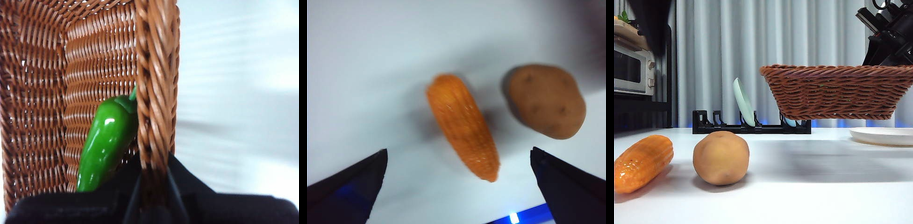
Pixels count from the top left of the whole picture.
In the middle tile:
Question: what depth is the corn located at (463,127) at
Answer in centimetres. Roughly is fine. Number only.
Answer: 22

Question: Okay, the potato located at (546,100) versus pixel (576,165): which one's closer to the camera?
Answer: potato located at (546,100)

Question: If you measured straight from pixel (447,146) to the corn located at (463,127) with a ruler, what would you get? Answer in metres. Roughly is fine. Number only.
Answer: 0.07

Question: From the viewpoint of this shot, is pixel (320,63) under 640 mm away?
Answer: Yes.

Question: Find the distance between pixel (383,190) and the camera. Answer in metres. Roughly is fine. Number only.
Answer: 0.27

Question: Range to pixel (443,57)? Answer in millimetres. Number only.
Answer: 274

